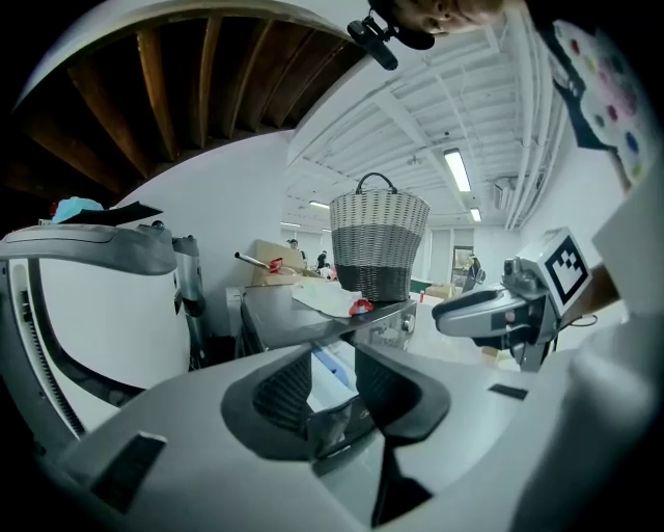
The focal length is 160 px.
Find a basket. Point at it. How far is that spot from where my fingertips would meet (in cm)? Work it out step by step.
Where the fingertips would meet: pixel (343, 337), depth ≈ 11.0 cm
Basket: pixel (377, 225), depth ≈ 53.2 cm
Ahead = object depth - fingertip depth = 53.2 - 11.0 = 42.2 cm
Right of the fingertips ≈ 15.0 cm
Down from the fingertips ≈ -19.4 cm
Distance = √(ahead² + right² + down²) = √(42.2² + 15.0² + (-19.4)²) = 48.8 cm
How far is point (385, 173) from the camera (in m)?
2.55
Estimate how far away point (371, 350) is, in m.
0.10
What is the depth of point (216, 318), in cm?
135.1
